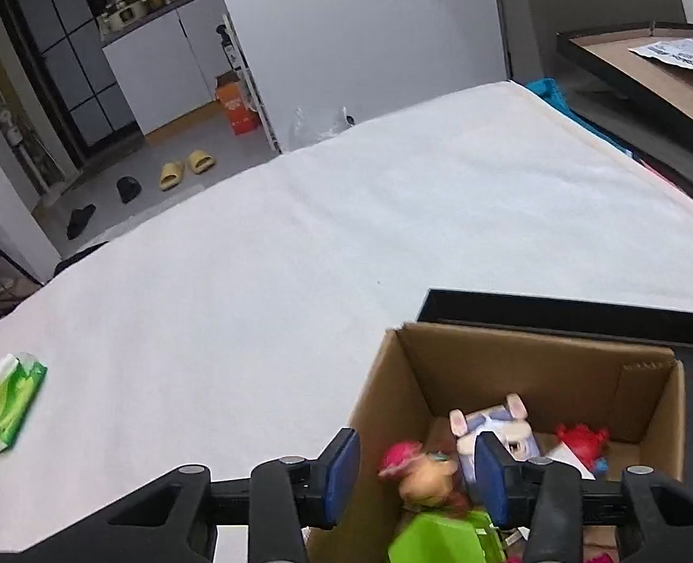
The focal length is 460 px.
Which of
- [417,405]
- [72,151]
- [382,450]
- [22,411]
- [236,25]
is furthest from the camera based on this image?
[72,151]

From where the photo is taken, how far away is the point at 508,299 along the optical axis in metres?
0.298

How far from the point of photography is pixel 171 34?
2.109m

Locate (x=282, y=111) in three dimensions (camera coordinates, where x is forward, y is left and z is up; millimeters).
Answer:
(1448, 223, 563)

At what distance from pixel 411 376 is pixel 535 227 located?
224 mm

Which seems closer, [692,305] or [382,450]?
[382,450]

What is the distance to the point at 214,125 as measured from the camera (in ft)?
7.335

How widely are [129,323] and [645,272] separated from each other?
0.519m

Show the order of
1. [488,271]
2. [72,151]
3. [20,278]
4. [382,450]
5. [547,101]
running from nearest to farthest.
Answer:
[382,450] → [488,271] → [547,101] → [20,278] → [72,151]

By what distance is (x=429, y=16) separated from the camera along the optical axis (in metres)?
1.339

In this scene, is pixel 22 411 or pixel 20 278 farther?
pixel 20 278

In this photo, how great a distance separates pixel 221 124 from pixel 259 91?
35.73 inches

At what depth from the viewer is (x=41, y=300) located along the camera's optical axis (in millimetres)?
632

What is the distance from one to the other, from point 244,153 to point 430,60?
82.7cm

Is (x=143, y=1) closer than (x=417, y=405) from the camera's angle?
No

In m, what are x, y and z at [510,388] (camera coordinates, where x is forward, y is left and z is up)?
(0.226, -0.085, -0.056)

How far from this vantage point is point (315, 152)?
2.079 ft

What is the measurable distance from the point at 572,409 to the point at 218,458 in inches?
9.82

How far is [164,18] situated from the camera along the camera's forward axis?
204.7 centimetres

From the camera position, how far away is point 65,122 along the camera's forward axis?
8.505 feet

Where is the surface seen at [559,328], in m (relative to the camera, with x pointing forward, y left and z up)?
(0.294, -0.147, -0.031)

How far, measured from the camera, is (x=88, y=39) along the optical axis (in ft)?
7.681

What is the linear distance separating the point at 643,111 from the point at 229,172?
1.493 meters
